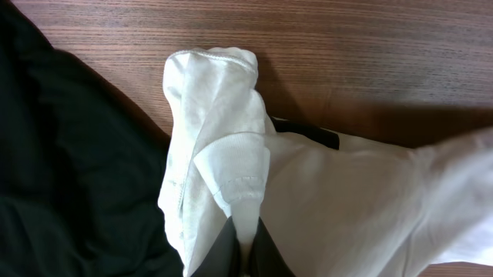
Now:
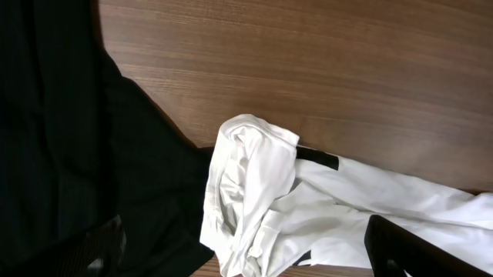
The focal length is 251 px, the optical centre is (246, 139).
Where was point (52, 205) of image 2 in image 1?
[14, 224]
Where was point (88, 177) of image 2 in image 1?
[43, 197]
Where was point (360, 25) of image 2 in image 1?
out of view
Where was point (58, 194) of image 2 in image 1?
[16, 213]
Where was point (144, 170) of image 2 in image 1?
[119, 174]
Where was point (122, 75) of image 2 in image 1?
[54, 45]
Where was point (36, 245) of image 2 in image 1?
[13, 263]
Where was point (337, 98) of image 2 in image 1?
[387, 55]
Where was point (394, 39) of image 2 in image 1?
out of view
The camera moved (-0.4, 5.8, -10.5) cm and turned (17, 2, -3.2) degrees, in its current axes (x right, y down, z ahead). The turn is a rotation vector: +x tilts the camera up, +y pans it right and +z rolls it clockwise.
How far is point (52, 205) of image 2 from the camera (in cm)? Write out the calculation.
Same point in image 1: (14, 224)
Lens distortion: small
With the camera's turn undone = (14, 224) rotated by (-17, -2, 3.2) degrees = (-50, 308)
Disparity in y = 308 − 205 = 103 px
Pixels from centre = 308 − 139 = 169 px
Depth = (focal length × move down − pixels from centre × move ahead) / disparity = (251 × 5.8 − 169 × (-10.5)) / 103 = (1455.8 − (-1774.5)) / 103 = 3230.3 / 103 = 31.4 cm
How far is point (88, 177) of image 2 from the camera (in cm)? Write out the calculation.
Same point in image 1: (43, 197)
Lens distortion: small
With the camera's turn undone = (43, 197) rotated by (-17, -2, 3.2) degrees = (-3, 273)
Disparity in y = 273 − 177 = 96 px
Pixels from centre = 273 − 139 = 134 px
Depth = (focal length × move down − pixels from centre × move ahead) / disparity = (251 × 5.8 − 134 × (-10.5)) / 96 = (1455.8 − (-1407)) / 96 = 2862.8 / 96 = 29.8 cm
